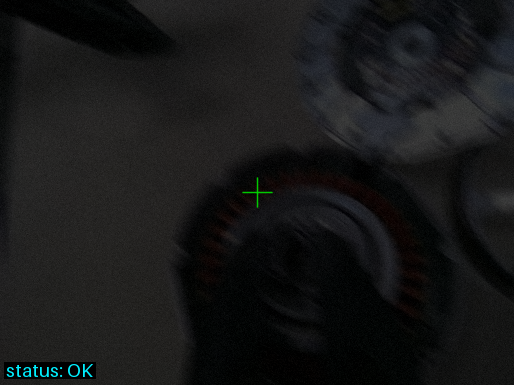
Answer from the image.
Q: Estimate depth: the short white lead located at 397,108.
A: 0.117 metres
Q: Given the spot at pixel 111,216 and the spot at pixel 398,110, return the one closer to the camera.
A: the spot at pixel 398,110
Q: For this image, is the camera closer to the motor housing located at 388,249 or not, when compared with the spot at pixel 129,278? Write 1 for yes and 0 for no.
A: 1
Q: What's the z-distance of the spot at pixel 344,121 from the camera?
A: 0.124 metres
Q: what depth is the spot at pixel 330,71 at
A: 0.129 metres
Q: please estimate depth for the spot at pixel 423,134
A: 0.110 metres
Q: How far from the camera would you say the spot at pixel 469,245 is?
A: 0.127 metres
